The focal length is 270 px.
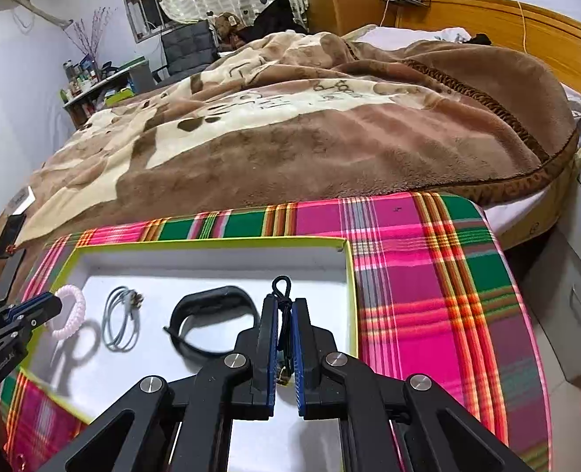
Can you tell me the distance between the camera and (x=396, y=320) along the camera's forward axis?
165 mm

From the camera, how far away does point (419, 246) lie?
203mm

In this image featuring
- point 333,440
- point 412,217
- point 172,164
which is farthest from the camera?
point 172,164

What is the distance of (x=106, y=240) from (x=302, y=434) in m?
0.300

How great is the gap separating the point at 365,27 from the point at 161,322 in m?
1.835

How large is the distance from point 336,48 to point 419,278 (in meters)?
1.070

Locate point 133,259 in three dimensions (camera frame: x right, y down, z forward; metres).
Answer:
(-0.147, 0.022, 0.222)

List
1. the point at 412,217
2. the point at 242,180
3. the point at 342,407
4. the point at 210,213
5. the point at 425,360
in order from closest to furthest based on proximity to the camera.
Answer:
the point at 342,407, the point at 425,360, the point at 412,217, the point at 210,213, the point at 242,180

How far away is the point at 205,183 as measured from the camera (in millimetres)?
433

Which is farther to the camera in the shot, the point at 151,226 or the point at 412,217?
the point at 151,226

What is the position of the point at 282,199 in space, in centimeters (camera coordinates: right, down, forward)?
(-1.1, -4.8, 36.2)

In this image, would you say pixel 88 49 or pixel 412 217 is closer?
pixel 412 217

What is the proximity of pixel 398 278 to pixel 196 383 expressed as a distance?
16.2 centimetres

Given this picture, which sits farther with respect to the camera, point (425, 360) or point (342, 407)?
point (425, 360)

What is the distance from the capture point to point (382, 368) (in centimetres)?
14.5

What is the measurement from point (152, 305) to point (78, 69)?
2.775 meters

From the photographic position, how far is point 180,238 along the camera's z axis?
254 millimetres

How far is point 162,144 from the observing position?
0.582 m

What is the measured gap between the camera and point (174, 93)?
894 millimetres

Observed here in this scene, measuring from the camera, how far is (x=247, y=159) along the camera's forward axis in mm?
459

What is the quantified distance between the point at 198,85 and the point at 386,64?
0.709 meters

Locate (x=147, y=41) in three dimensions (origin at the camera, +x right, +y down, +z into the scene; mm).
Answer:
(-1273, -1767, 1714)

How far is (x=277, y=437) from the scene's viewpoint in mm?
124
